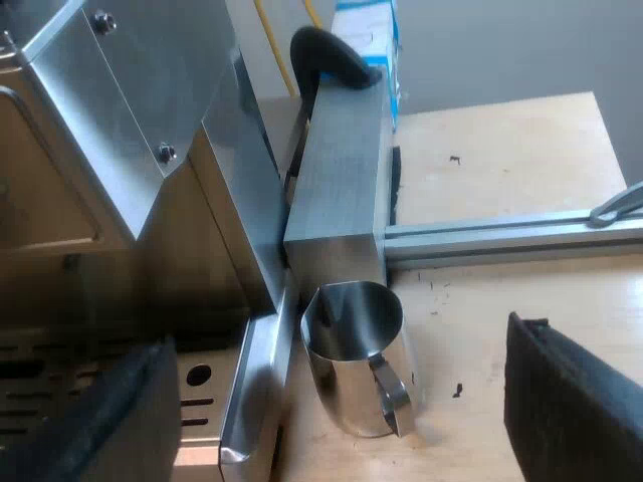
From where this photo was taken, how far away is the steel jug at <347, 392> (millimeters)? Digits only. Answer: 408
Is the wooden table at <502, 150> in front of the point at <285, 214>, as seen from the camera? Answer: no
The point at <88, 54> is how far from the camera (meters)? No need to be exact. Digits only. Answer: 0.26
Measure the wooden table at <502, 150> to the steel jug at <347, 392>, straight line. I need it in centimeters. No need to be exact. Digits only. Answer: 36
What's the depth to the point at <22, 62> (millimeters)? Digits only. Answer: 227
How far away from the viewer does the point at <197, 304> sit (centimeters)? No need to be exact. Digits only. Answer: 49
